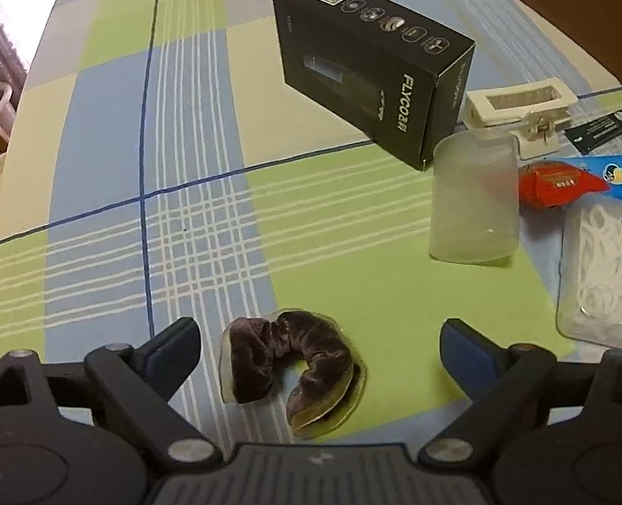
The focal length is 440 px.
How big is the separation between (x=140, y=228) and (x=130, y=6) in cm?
29.1

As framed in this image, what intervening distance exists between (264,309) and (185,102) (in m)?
0.18

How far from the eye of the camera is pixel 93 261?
0.25 meters

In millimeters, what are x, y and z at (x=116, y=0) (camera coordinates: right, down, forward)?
(-222, -277, 401)

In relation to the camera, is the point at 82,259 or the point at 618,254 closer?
the point at 618,254

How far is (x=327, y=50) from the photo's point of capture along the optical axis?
24.2 centimetres

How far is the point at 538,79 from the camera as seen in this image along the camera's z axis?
0.995 ft

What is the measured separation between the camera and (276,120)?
295mm

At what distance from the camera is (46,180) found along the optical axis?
28.6 cm

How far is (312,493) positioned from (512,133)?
280 millimetres

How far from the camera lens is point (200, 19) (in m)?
0.36

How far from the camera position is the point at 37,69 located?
353mm

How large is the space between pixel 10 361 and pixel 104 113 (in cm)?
28.6

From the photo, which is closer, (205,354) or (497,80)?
(205,354)

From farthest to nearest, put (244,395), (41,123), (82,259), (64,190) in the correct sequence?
(41,123), (64,190), (82,259), (244,395)

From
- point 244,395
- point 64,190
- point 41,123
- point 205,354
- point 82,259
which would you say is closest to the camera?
point 244,395

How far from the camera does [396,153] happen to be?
0.895 ft

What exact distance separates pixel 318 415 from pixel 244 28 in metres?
0.32

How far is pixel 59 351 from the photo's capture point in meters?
0.23

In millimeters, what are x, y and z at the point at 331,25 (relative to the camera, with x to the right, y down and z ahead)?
(11, -127, 225)

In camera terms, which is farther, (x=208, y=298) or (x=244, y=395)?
(x=208, y=298)

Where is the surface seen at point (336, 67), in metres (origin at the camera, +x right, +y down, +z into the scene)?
(0.015, -0.111, 0.248)

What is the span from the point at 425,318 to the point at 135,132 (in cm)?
23.6
